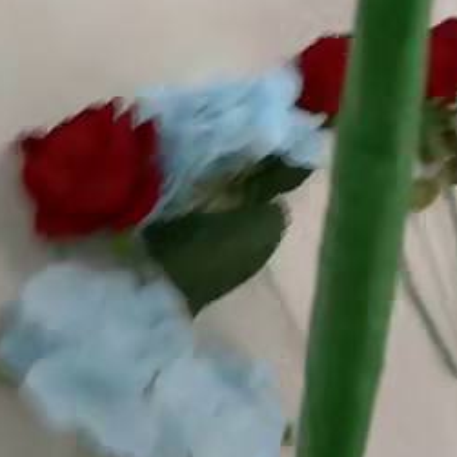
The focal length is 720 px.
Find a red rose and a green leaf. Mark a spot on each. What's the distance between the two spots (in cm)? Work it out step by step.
Red rose: at (91, 170), depth ≈ 39.4 cm
Green leaf: at (204, 259), depth ≈ 41.7 cm
Gap across the image ≈ 7.9 cm
Depth gap = 41.7 - 39.4 = 2.3 cm
Distance = √(gap across the image² + depth gap²) = √(7.9² + 2.3²) = 8.2 cm
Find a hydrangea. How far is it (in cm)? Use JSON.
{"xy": [195, 133], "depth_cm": 42.3}
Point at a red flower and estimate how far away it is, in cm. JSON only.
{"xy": [456, 57], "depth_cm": 62.9}
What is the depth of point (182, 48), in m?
0.529
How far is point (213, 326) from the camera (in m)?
0.488
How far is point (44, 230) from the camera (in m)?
0.406
